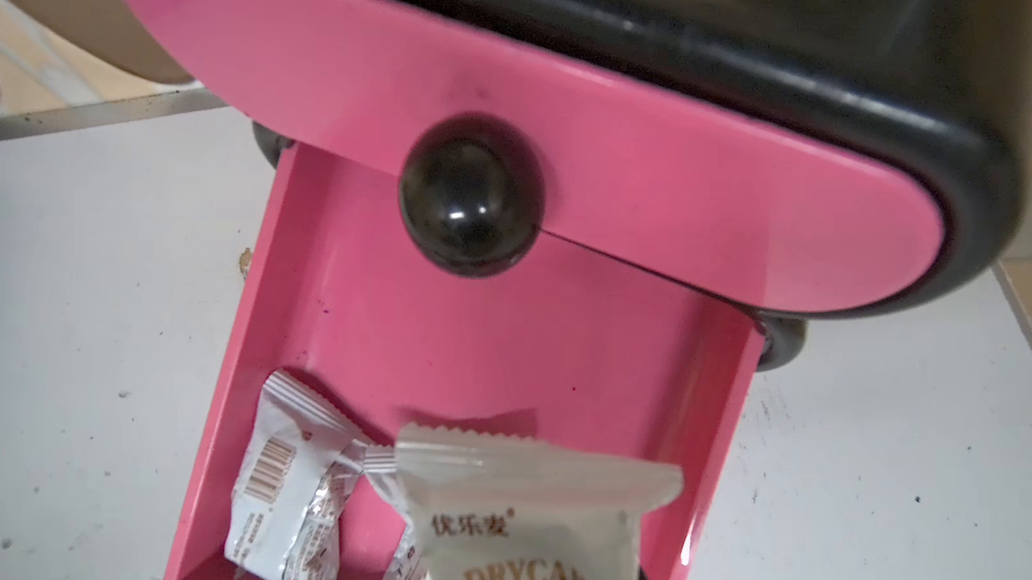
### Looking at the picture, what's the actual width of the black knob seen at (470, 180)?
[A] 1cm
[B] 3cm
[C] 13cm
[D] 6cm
B

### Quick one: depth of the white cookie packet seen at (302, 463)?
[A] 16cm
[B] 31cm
A

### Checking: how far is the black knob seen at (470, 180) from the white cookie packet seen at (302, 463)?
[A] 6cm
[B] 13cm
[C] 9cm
B

